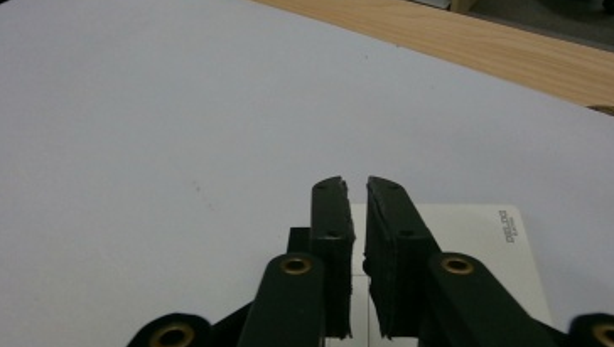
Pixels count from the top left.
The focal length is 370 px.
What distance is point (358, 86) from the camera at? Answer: By my estimate, point (358, 86) is 24.7 cm from the camera.
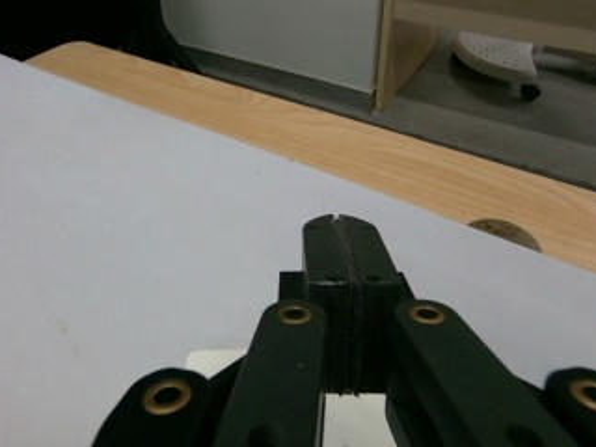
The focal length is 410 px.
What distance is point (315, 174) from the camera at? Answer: By my estimate, point (315, 174) is 28.0 cm from the camera.
